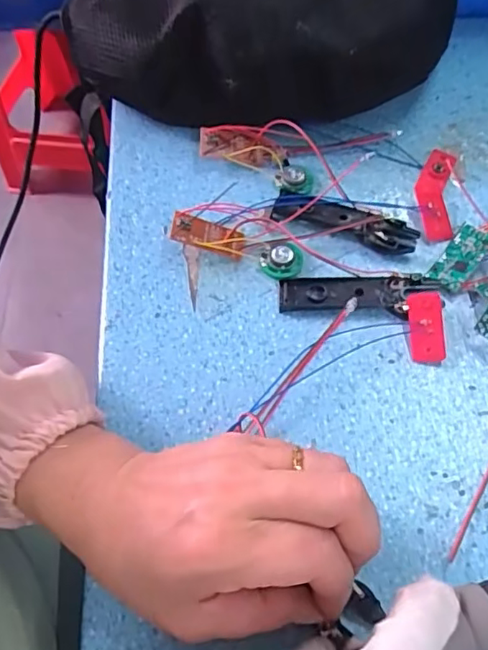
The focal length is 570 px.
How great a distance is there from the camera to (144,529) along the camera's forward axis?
0.221m

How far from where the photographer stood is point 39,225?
1.179m

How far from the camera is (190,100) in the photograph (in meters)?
0.390

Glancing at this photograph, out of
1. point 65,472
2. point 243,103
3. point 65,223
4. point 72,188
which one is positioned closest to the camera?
point 65,472

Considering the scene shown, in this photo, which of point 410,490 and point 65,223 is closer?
point 410,490

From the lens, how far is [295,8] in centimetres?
36.4

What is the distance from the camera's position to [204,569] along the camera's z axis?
0.204m

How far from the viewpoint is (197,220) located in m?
0.355

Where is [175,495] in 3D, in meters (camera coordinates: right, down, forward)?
(-0.027, 0.067, 0.226)

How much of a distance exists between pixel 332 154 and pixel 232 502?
26.9 centimetres

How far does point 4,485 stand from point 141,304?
0.132 meters

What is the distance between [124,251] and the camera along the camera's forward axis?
0.360m

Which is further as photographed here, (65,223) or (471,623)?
(65,223)

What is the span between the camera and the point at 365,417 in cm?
29.9

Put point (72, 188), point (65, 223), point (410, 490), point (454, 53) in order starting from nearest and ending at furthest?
point (410, 490)
point (454, 53)
point (65, 223)
point (72, 188)

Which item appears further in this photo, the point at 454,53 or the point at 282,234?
the point at 454,53

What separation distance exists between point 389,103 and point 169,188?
171mm

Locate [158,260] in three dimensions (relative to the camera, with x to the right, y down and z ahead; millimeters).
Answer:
(-53, -40, 356)

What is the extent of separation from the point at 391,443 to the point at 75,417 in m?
0.155

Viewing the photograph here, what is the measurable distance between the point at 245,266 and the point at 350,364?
0.090 m

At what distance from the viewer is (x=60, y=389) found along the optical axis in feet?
0.868

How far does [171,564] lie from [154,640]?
6.8cm

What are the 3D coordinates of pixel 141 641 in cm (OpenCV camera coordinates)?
(-4.5, 13.7, 25.2)
